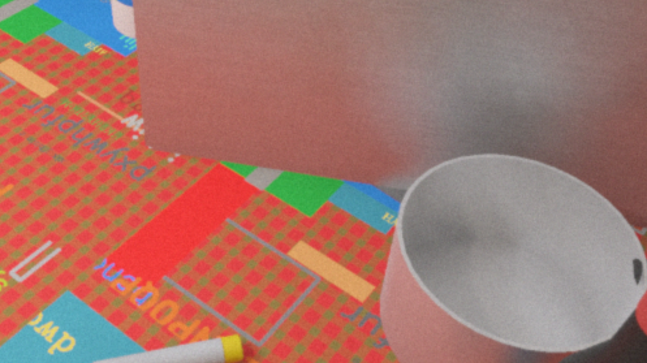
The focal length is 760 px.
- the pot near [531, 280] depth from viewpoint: 0.63m
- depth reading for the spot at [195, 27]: 0.58m
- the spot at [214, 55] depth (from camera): 0.60m
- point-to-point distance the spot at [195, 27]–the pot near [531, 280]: 0.34m
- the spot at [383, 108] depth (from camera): 0.62m
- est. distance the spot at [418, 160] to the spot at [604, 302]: 0.18m
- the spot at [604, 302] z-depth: 0.58m
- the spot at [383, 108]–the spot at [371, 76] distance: 0.03m
